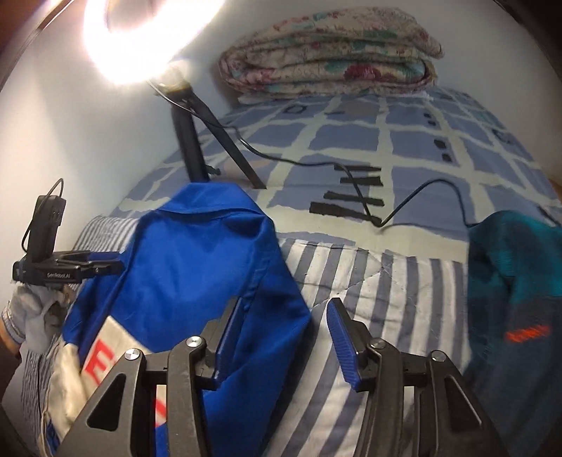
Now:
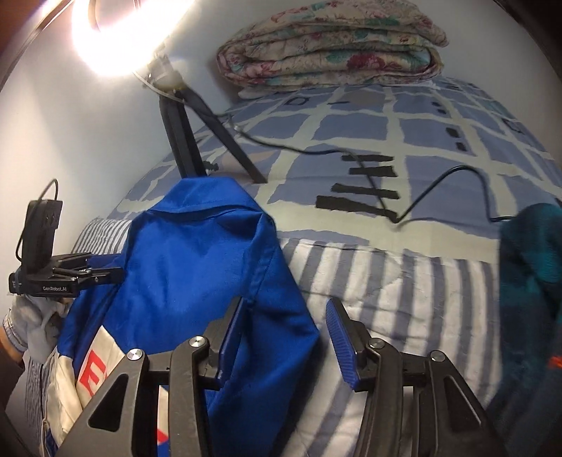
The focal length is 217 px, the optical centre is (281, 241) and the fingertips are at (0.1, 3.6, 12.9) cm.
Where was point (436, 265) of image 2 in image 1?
[411, 263]
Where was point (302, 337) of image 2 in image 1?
[297, 318]
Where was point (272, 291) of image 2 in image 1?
[272, 280]
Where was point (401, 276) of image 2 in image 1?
[380, 271]
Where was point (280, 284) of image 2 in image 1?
[279, 276]
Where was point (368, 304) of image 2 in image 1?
[352, 292]
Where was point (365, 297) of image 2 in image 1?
[350, 286]
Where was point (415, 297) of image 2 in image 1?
[391, 288]
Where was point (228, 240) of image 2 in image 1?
[233, 239]
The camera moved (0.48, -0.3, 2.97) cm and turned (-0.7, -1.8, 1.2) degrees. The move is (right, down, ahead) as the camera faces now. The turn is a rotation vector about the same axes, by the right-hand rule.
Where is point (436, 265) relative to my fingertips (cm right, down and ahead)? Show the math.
In image 1: (411, 263)
Lens distortion: too large to triangulate
Estimated depth ≈ 12.0 cm
Right of the camera ≈ 10.7 cm
Down from the camera ≈ 1.7 cm
Offset = (right, down, depth) - fingertips = (10.7, 1.7, 12.0) - (0.1, 3.6, 12.9) = (10.6, -1.9, -0.9) cm
Would closing now pinch that exact spot? no
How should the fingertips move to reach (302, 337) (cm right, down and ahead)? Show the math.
In image 1: (297, 318)
Lens distortion: too large to triangulate
Estimated depth ≈ 11.5 cm
Right of the camera ≈ 1.2 cm
Down from the camera ≈ 5.5 cm
Offset = (right, down, depth) - fingertips = (1.2, 5.5, 11.5) - (0.1, 3.6, 12.9) = (1.1, 1.9, -1.4) cm
Would closing now pinch that exact spot? maybe
